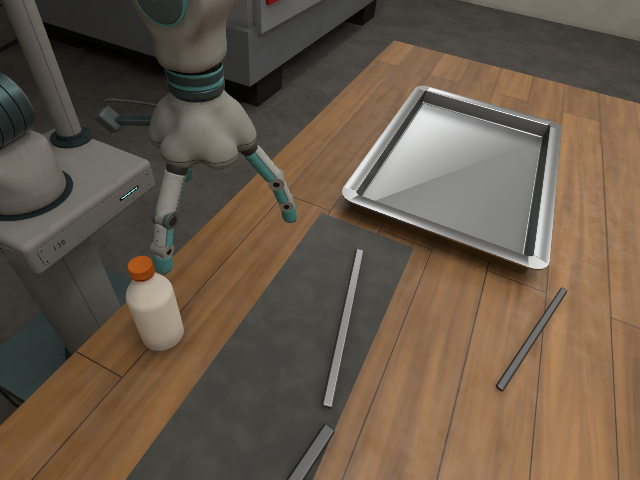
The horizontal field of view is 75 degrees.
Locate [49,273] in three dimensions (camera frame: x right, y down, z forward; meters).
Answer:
(-0.599, 0.074, 0.915)

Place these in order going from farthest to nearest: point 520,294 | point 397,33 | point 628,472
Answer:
point 397,33 > point 520,294 > point 628,472

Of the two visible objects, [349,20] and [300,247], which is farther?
[349,20]

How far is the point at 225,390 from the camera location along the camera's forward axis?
0.633 metres

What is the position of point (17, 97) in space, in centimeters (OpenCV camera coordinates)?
(-51.7, -24.4, 70.7)

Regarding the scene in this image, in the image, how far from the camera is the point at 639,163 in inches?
47.92

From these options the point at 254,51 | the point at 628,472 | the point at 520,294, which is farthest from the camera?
the point at 254,51

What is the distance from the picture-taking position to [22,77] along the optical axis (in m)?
2.973

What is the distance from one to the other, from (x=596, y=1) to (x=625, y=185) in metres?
5.058

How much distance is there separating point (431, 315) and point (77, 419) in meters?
0.592

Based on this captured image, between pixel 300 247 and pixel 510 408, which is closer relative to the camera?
pixel 510 408

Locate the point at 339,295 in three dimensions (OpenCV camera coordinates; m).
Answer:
(0.037, 0.105, 0.779)

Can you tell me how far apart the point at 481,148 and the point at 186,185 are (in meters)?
1.640

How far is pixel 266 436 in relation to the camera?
59.1 centimetres

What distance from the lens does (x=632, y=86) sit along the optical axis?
384.8 cm

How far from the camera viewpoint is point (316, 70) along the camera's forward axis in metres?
3.489

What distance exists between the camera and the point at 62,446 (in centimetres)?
56.2

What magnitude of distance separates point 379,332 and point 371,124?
72.1 cm

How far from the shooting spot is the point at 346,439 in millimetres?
601

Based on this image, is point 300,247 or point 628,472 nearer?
point 628,472

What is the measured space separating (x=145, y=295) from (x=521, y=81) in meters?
1.560

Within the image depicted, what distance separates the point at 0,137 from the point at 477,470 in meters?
0.919

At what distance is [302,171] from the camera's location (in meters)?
1.045
